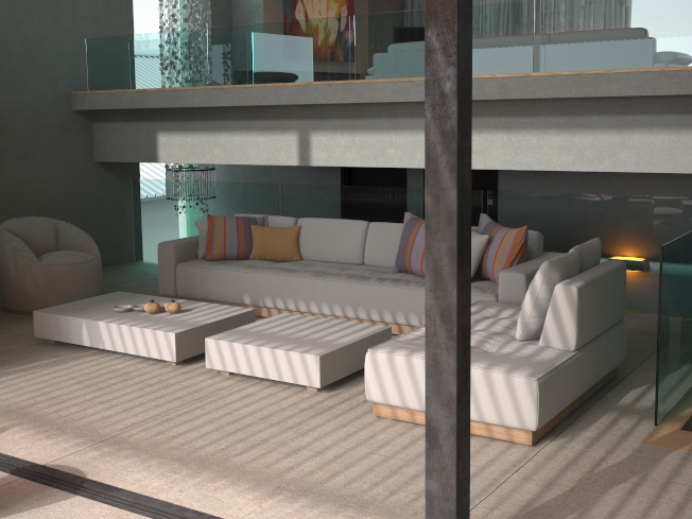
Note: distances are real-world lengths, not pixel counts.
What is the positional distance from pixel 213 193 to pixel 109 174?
1335 millimetres

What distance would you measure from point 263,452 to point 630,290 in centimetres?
425

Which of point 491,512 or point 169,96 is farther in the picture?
point 169,96

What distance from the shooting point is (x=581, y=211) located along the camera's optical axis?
26.4 feet

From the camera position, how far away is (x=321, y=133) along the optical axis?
867 cm

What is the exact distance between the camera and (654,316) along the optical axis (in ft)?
25.6

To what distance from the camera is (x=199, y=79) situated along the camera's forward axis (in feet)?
30.3

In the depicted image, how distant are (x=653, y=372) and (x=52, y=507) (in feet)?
12.8

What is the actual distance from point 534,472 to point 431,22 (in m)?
2.32

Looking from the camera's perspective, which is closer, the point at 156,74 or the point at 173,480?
the point at 173,480

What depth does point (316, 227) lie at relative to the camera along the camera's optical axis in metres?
8.31

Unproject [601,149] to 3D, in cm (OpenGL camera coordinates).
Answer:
(197, 85, -736)

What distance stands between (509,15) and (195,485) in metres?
4.77

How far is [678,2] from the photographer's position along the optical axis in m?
6.84

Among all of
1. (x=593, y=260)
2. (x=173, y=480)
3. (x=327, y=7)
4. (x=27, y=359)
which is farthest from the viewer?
(x=327, y=7)

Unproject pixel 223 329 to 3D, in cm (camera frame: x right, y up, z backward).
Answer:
(-88, -50, -671)

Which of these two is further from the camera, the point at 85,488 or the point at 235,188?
the point at 235,188

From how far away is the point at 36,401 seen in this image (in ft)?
18.4

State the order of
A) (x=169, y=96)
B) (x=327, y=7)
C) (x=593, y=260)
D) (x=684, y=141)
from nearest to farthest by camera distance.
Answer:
(x=593, y=260), (x=684, y=141), (x=169, y=96), (x=327, y=7)

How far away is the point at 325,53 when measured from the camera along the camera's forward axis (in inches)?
332

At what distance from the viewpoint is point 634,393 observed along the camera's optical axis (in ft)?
18.9

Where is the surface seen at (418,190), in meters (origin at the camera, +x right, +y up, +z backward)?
(0.67, 0.65, -8.79)

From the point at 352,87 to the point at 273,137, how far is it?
1193mm
